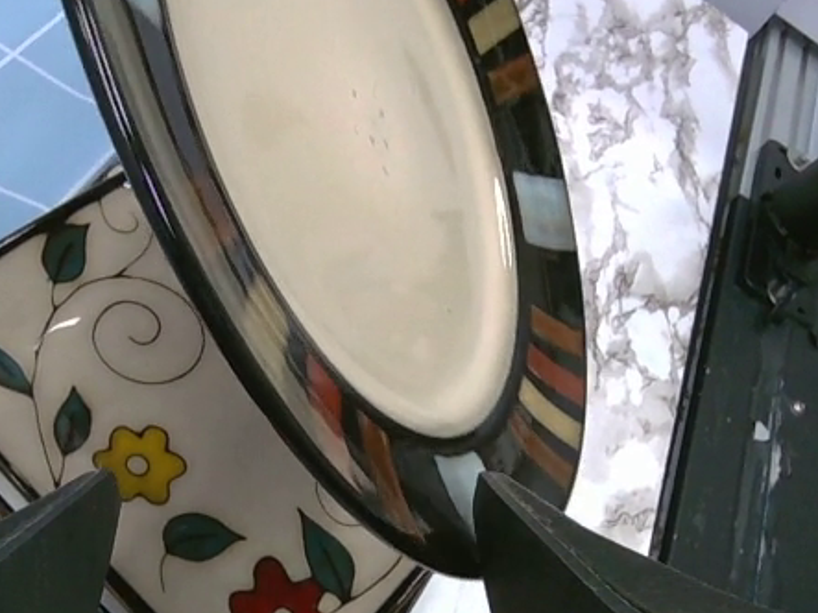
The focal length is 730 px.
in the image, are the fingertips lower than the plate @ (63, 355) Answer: yes
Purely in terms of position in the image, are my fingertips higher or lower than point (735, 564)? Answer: higher
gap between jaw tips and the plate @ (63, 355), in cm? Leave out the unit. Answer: 17.4
